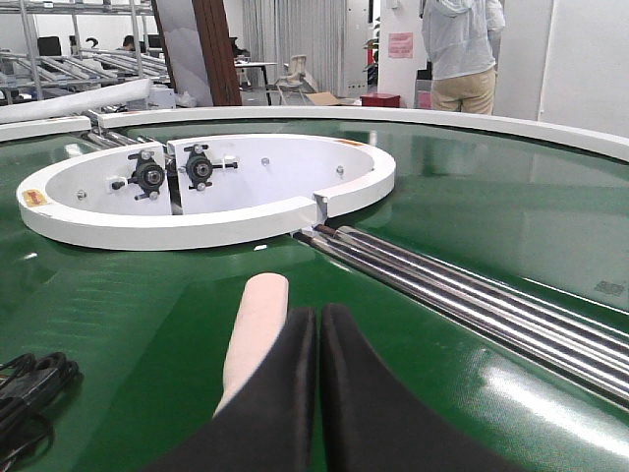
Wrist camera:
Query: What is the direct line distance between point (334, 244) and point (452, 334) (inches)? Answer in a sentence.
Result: Between point (334, 244) and point (452, 334), the distance is 9.1 inches.
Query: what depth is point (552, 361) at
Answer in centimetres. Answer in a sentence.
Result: Point (552, 361) is at a depth of 40.2 centimetres.
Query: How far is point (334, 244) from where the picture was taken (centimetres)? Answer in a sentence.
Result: From the lens, point (334, 244) is about 64.0 centimetres away.
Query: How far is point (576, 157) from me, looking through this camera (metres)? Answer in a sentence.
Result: From the viewpoint of this photo, point (576, 157) is 1.062 metres away.
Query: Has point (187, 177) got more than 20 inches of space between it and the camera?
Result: yep
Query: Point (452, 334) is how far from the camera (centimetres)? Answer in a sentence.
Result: The distance from the camera to point (452, 334) is 44.2 centimetres.
